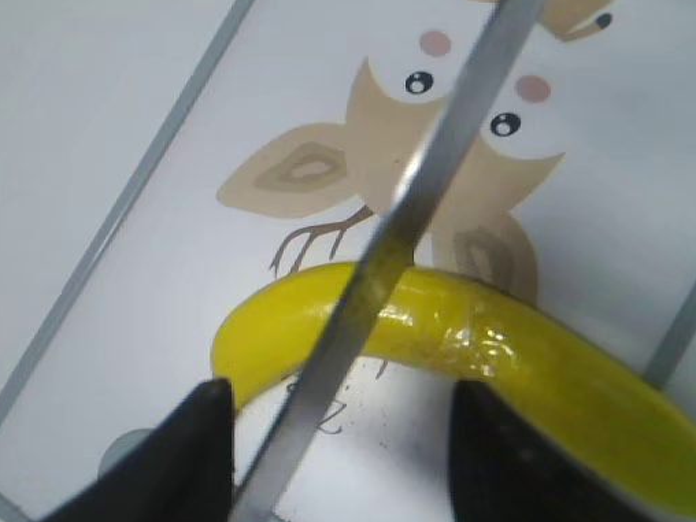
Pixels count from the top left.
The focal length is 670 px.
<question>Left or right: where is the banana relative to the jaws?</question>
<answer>right</answer>
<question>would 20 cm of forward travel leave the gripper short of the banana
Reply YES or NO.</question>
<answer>NO</answer>
